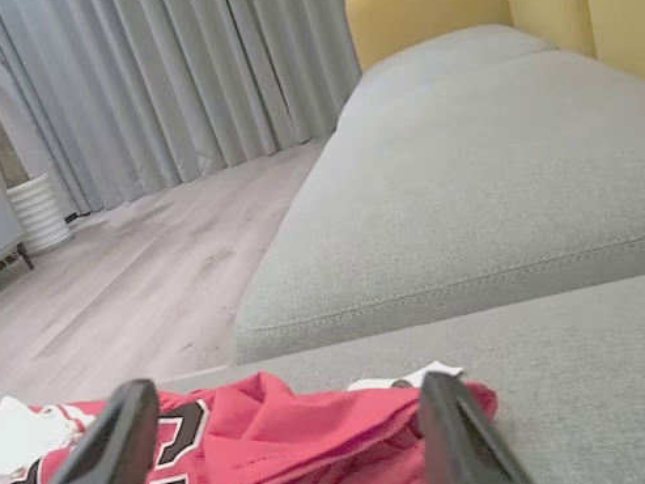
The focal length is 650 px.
Question: The point at (412, 24) or the point at (126, 59), farther from camera?
Answer: the point at (126, 59)

Question: At what distance from the camera does the point at (624, 314) appear?
Answer: 0.35 m

Question: does the point at (5, 158) exceed 5 m in distance from the camera
Answer: no

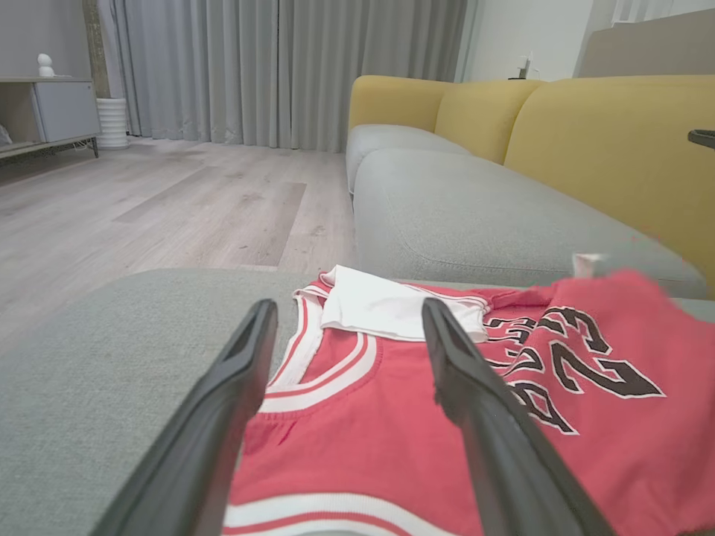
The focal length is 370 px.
Question: The point at (430, 464) or the point at (215, 426), farther from camera?
Answer: the point at (430, 464)

Question: At what distance from the camera does the yellow backrest located at (655, 164) appear?
Answer: 0.81 m

Question: does the jersey located at (393, 418) exceed 0.1 m in distance from the camera
Answer: yes

